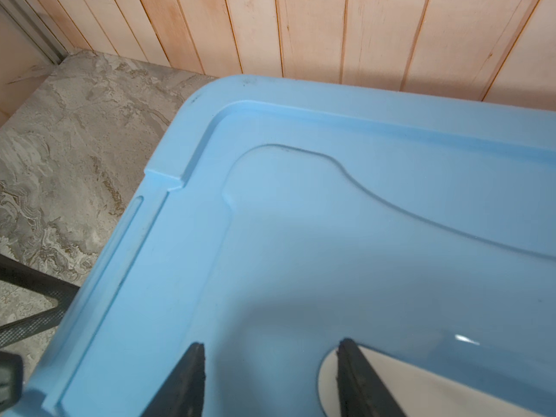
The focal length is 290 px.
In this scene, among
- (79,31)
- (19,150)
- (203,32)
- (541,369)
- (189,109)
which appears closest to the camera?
(541,369)

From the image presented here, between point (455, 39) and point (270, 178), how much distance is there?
24.4 cm

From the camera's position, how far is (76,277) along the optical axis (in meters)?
0.33

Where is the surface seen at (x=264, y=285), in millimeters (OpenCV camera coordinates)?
(-6, 28, 115)

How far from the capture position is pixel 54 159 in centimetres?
40.8

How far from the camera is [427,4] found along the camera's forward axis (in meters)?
0.24

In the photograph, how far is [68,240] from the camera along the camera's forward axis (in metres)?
0.35

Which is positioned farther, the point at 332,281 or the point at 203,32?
the point at 203,32

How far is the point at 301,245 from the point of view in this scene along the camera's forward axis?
11.9cm

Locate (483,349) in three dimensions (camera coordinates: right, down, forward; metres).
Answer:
(0.065, 0.041, 0.096)

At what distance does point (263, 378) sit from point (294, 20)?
0.32 m

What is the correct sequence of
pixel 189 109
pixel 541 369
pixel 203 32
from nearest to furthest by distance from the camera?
pixel 541 369 → pixel 189 109 → pixel 203 32

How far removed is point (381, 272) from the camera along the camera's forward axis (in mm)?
111

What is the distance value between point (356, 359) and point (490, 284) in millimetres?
58

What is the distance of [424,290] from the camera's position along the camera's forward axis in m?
0.11

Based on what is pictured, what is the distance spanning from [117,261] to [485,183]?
0.16 metres

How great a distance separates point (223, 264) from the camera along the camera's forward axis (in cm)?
12.2

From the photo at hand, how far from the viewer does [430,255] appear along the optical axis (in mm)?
110

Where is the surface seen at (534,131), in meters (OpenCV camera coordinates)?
(0.104, -0.030, 0.119)

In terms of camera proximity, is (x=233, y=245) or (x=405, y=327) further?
(x=233, y=245)

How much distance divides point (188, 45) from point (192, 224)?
1.188 ft

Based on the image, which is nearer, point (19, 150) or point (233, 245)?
point (233, 245)

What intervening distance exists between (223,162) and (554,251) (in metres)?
0.14
